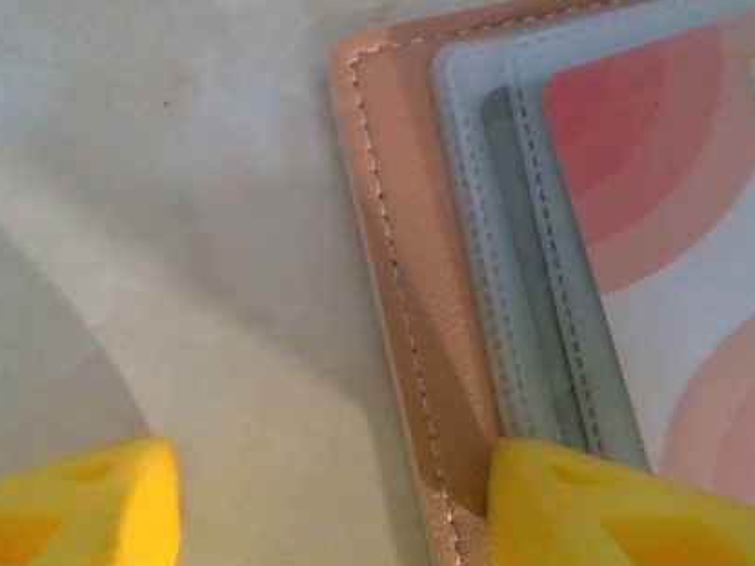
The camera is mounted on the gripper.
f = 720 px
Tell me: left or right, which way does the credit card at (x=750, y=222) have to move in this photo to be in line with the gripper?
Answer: left
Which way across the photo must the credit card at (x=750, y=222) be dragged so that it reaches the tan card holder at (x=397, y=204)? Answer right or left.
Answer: left
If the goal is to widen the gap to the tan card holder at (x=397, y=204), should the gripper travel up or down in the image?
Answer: down
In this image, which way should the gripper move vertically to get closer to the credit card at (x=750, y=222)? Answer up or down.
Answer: up
